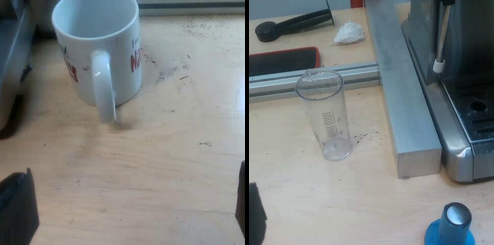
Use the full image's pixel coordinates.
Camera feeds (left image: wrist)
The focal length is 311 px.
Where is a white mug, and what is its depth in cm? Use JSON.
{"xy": [99, 55], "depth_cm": 27.4}
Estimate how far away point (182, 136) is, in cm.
31.7
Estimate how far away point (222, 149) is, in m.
0.306
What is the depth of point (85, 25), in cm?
33.5
